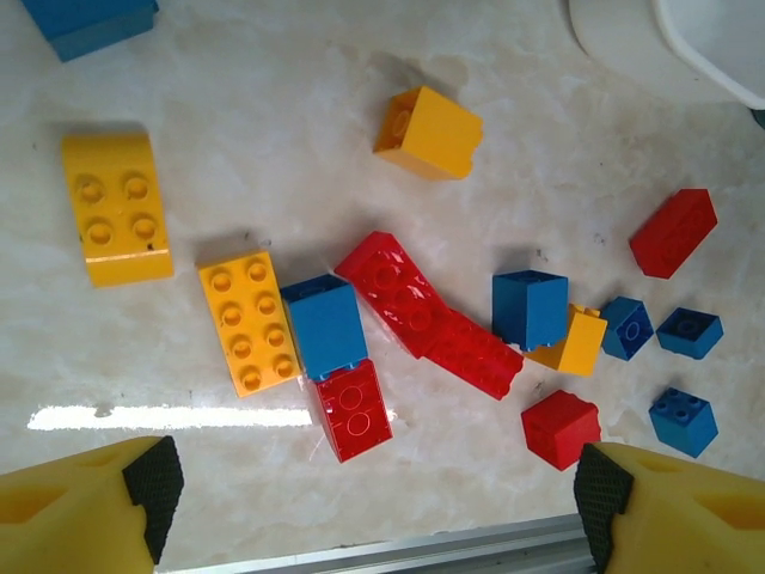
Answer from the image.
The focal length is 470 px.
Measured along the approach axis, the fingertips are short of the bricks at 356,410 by 12.1 cm.
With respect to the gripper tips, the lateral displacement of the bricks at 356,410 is 1.1 cm to the left.
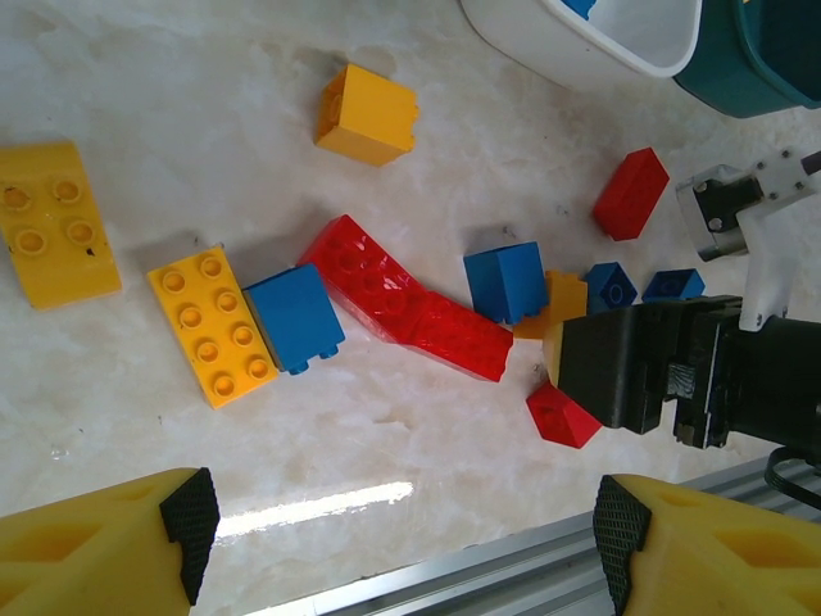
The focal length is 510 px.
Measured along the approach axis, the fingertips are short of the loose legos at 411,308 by 16.7 cm.
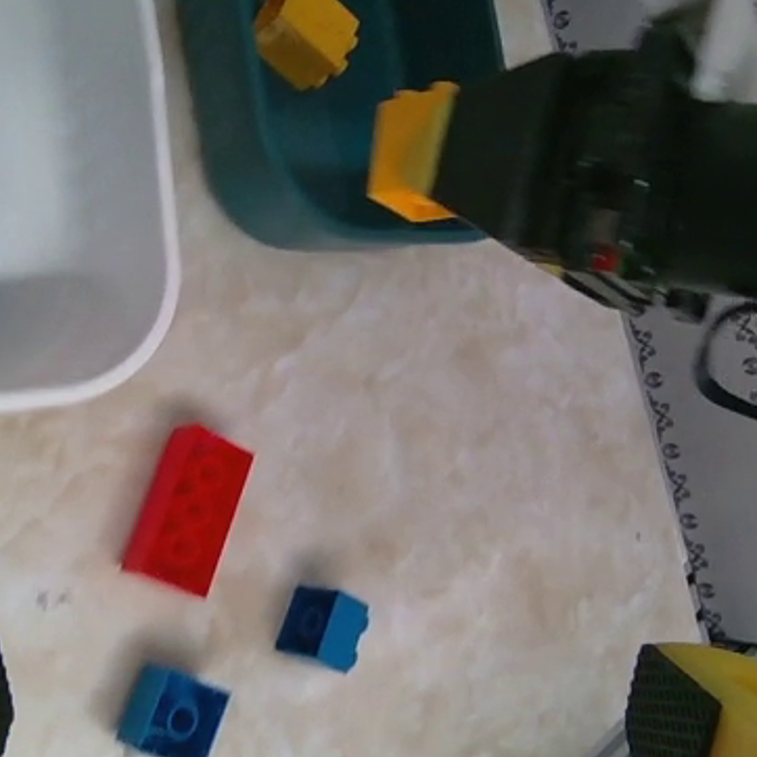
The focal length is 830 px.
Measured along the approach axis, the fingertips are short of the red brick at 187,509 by 20.5 cm.
